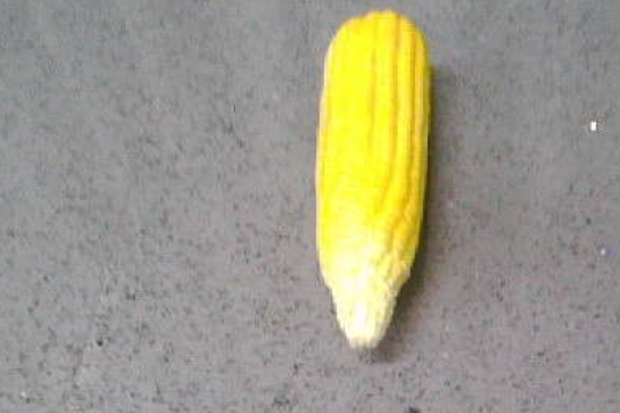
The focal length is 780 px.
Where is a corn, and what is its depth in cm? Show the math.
Location: (375, 102)
Opposite edges: (315, 176), (424, 182)
Size in pixels = sqrt((424 - 315)^2 + (182 - 176)^2) = 109 px
Actual size: about 4.6 cm
Distance from the camera = focal length * actual size / size in pixels = 780 * 4.6 / 109 = 32.9 cm
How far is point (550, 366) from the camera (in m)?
0.310
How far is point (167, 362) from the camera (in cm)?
31.9
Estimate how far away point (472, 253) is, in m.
0.346
